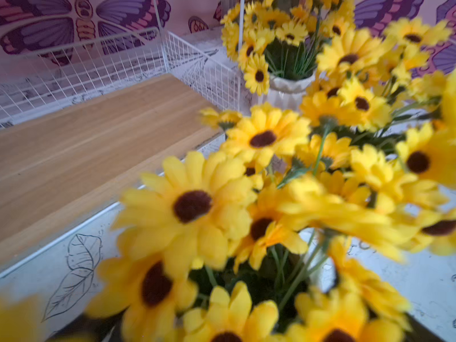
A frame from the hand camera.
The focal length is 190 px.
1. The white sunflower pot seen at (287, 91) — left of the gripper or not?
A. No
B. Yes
A.
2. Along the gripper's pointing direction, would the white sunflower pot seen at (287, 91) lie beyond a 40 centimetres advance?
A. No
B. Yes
A.
